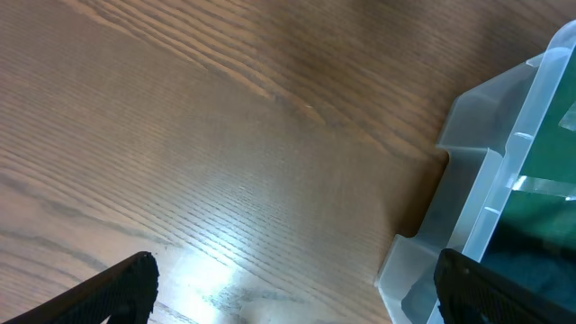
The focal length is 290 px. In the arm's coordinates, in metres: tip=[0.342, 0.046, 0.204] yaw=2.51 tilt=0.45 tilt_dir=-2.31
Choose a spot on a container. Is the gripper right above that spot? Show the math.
Container: pixel (499, 112)
Going straight down, the gripper lands at: (278, 191)
Gap right in the image: about 0.183 m
Gap up in the image: about 0.075 m
Image right, in the arm's axes = (cos(yaw), sin(yaw)) = (cos(2.51), sin(2.51)) = (-0.807, 0.590)
Image up, in the arm's axes = (-sin(yaw), cos(yaw)) = (-0.590, -0.807)
Move = gap right * image right + gap up * image up = 0.183 * (-0.807, 0.590) + 0.075 * (-0.590, -0.807) = (-0.192, 0.047) m
Goal = tip + move = (0.342, 0.046) + (-0.192, 0.047) = (0.150, 0.093) m
Length of the move = sqrt((-0.192)^2 + 0.047^2) = 0.198 m
Lined up (within 0.02 m)? 0.198 >= 0.02, so no
